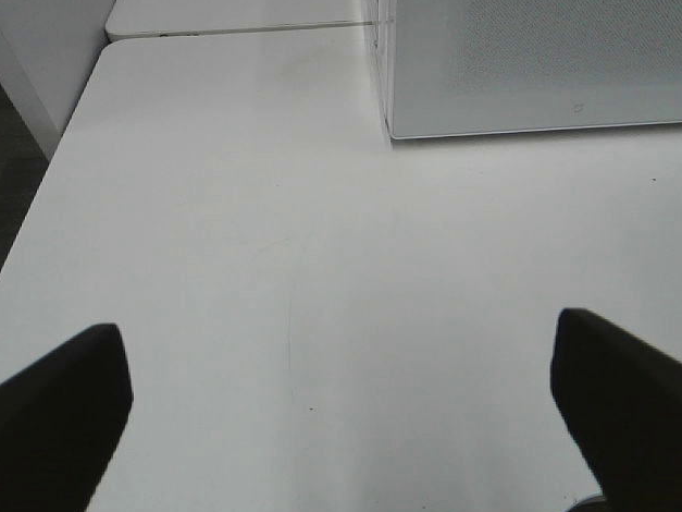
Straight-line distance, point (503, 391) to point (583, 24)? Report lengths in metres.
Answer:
0.299
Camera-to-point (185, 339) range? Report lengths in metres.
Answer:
0.419
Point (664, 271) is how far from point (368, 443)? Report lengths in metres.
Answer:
0.272
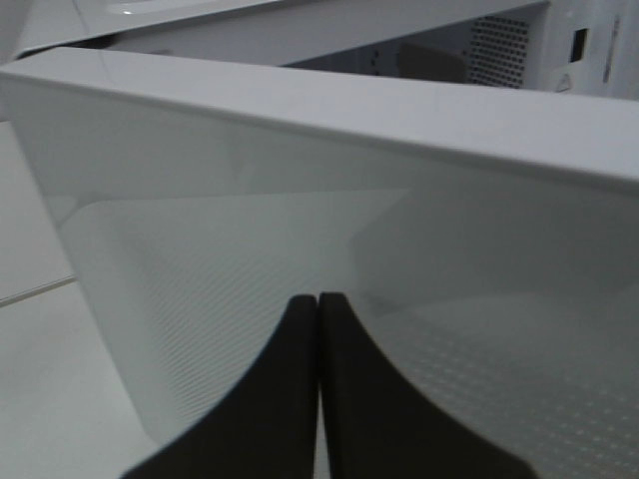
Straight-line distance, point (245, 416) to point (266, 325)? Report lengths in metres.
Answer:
0.098
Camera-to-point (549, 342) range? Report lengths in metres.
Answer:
0.108
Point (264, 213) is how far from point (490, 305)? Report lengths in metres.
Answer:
0.064
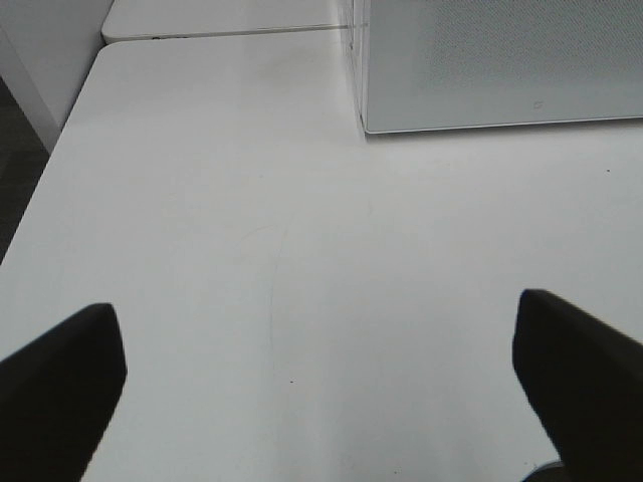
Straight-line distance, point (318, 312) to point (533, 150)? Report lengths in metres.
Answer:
0.289
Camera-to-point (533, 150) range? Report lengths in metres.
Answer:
0.518
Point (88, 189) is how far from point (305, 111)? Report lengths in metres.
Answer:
0.251
